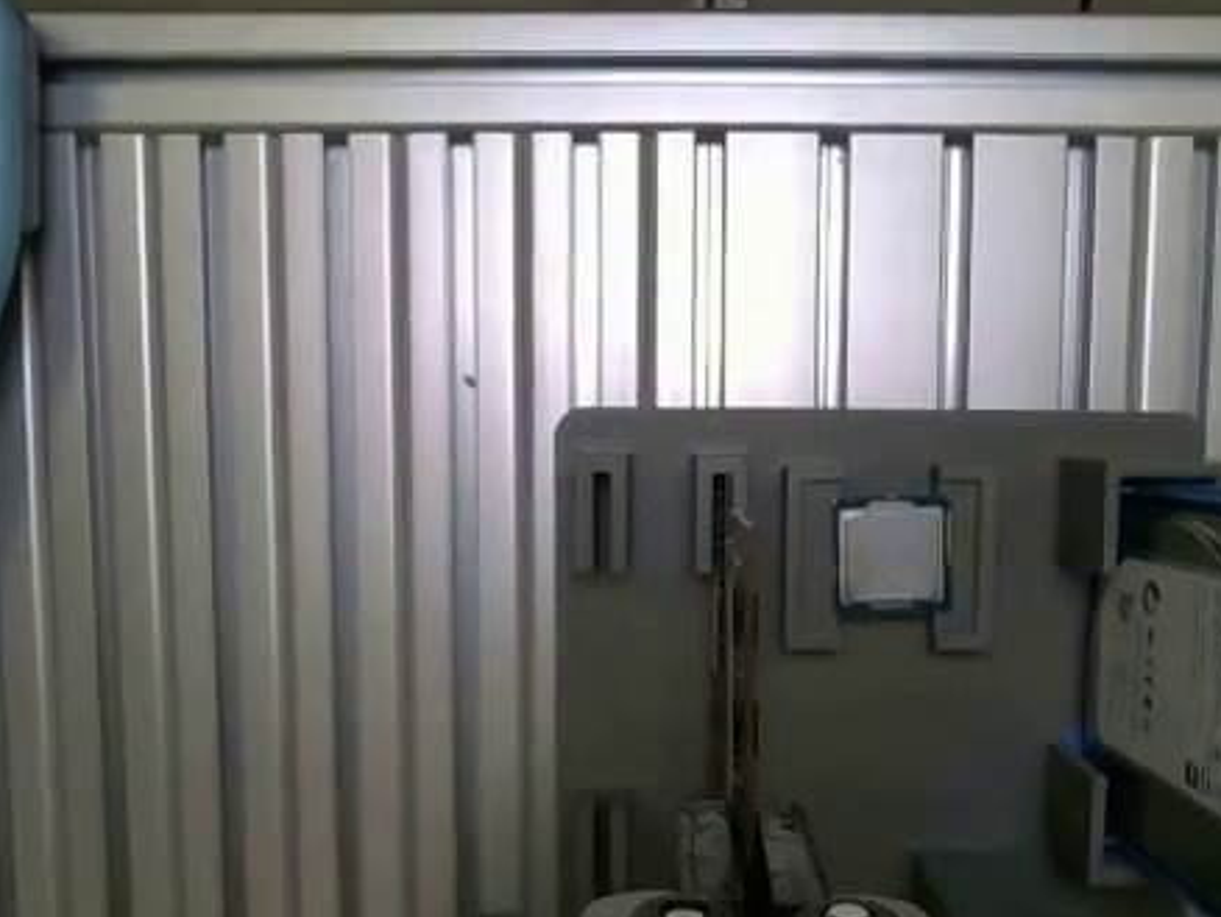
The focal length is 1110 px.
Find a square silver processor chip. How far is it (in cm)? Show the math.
Position in the image: (890, 536)
Opposite edges: (893, 500), (893, 614)
Span in pixels = 614 - 500 = 114 px
Actual span: about 3.5 cm
Distance from the camera = focal length * actual span / span in pixels = 1110 * 3.5 / 114 = 34.1 cm
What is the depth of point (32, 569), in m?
0.357
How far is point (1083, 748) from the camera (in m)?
0.350
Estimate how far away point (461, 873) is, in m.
0.367
